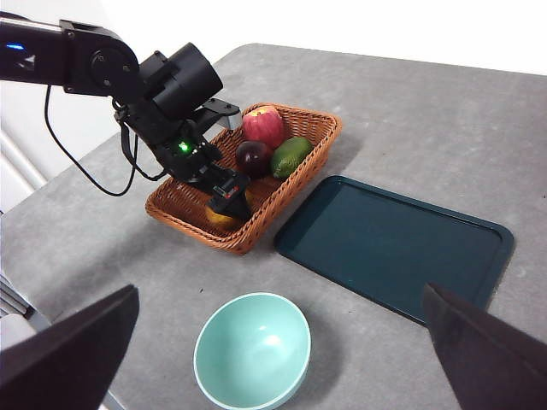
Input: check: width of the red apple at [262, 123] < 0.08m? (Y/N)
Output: Y
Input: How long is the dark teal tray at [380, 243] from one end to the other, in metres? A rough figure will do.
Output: 0.27m
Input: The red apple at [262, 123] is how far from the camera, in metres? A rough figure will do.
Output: 0.62m
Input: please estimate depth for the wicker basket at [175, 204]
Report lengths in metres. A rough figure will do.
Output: 0.60m
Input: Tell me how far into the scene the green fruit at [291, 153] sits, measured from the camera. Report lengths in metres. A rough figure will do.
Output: 0.57m
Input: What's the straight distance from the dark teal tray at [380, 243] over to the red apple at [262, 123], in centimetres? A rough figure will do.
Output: 27cm
